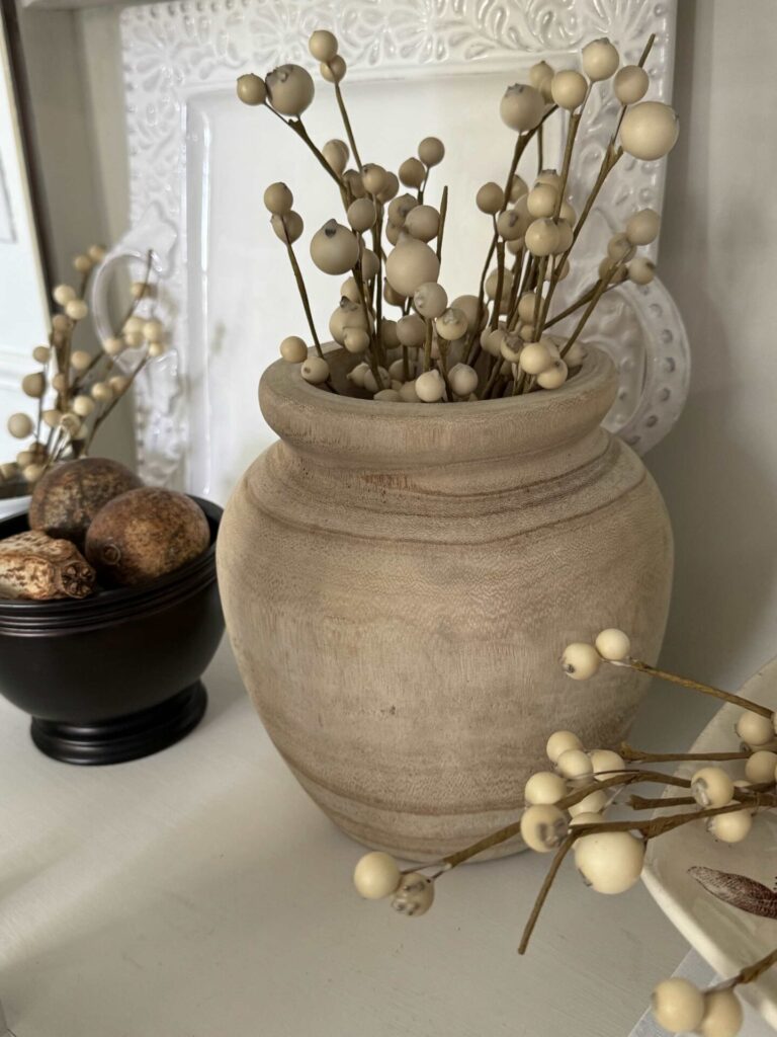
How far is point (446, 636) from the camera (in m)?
0.340
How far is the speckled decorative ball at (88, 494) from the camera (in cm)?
51.0
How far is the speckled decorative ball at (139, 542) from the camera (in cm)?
47.5
